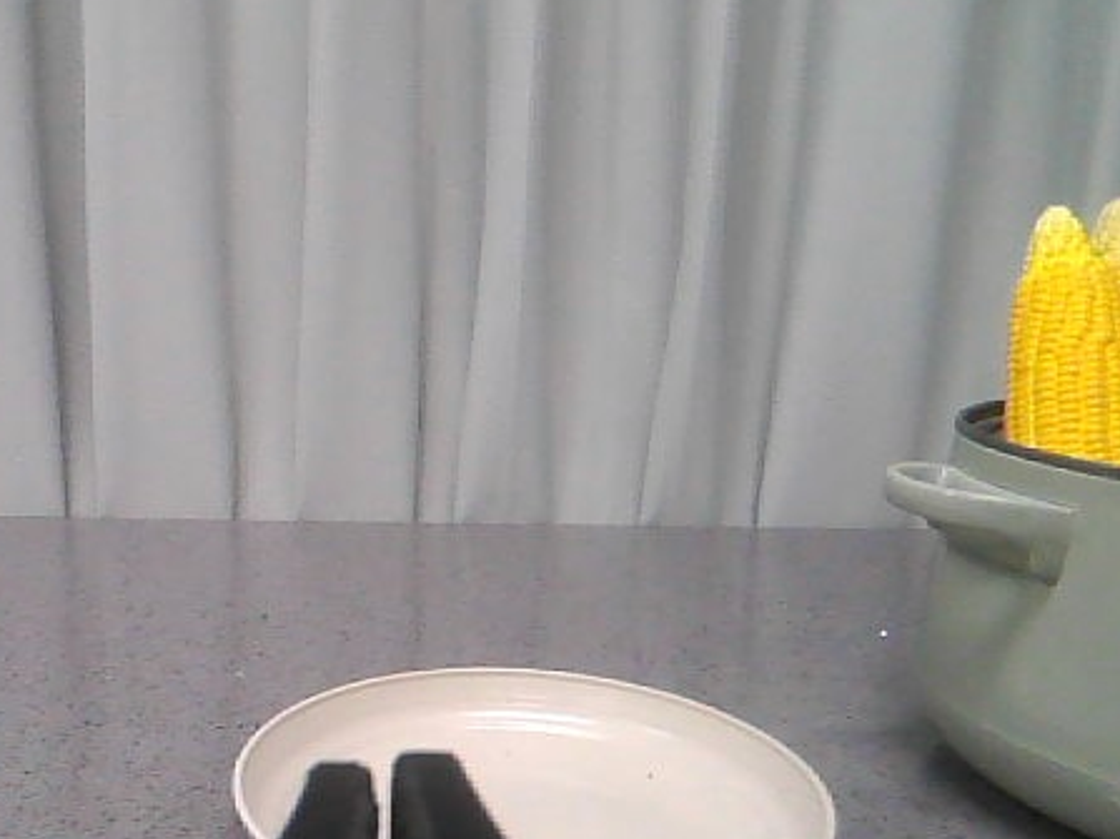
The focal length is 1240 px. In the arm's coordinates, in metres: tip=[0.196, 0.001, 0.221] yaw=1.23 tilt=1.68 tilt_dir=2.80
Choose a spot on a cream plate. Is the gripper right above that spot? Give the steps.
Cream plate: pixel (607, 807)
Where the gripper would land: below the image
Error right in the image ≈ 0.088 m
Error up in the image ≈ 0.283 m
Image right, in the arm's axes = (cos(yaw), sin(yaw)) = (cos(1.23), sin(1.23)) = (0.334, 0.942)
Image up, in the arm's axes = (-sin(yaw), cos(yaw)) = (-0.942, 0.334)
Move = error right · image right + error up · image up = 0.088 · (0.334, 0.942) + 0.283 · (-0.942, 0.334) = (-0.237, 0.177) m
New position = tip + move = (0.196, 0.001) + (-0.237, 0.177) = (-0.041, 0.178) m
Distance to move = √((-0.237)² + 0.177²) = 0.296 m
Lined up (within 0.02 m)? 0.296 ≥ 0.02, so no
